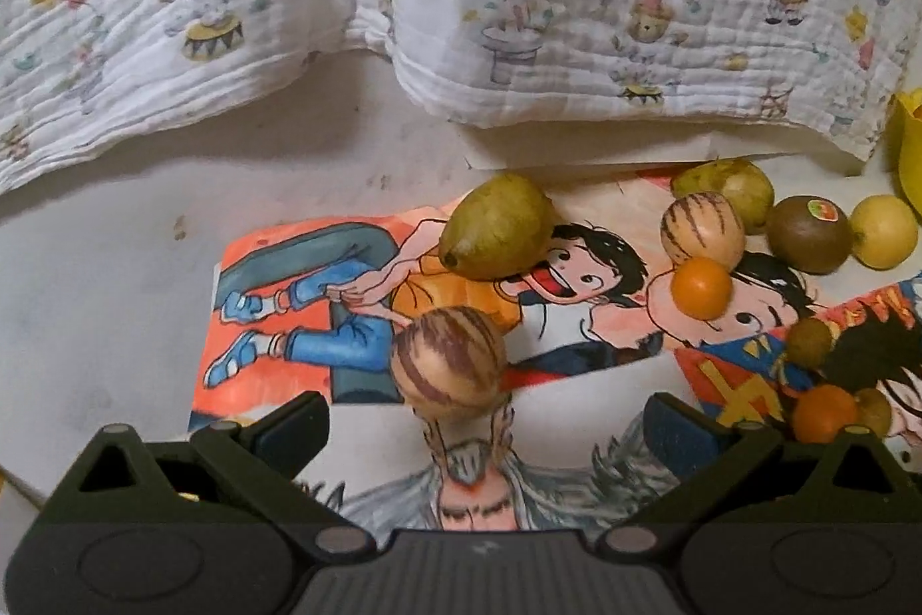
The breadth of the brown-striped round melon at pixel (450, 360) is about 4.7 centimeters.
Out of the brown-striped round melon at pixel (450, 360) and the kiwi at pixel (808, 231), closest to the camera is the brown-striped round melon.
